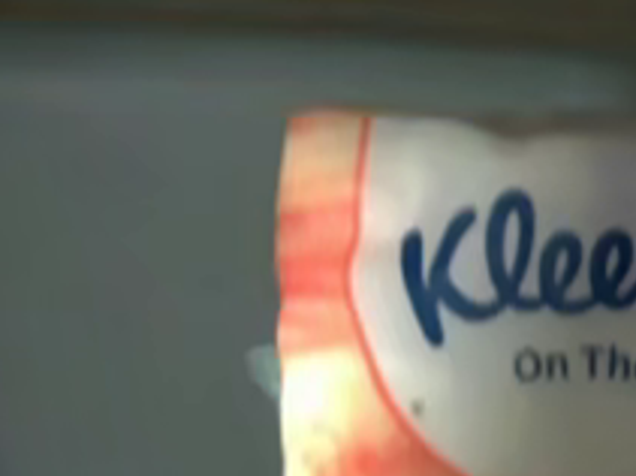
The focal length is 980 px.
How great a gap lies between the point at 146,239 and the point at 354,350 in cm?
27.1

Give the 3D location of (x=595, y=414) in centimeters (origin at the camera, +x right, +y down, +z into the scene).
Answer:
(1.8, 1.1, 6.0)

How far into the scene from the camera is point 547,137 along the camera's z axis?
2.46 inches

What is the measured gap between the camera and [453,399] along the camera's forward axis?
6.4 cm

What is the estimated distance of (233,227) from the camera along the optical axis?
337mm

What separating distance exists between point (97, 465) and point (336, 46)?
0.15m

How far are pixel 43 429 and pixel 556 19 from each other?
0.20 metres

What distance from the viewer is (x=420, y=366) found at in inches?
2.54

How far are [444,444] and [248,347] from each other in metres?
0.27

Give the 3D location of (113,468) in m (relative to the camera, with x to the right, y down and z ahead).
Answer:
(-0.060, 0.071, 0.324)

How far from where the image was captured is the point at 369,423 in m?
0.07

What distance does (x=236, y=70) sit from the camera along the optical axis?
33.9 centimetres

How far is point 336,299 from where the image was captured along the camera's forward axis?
68 mm

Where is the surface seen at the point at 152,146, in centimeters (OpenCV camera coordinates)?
(-4.9, -2.9, 33.5)

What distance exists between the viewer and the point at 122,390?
0.33 metres

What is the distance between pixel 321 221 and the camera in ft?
0.23
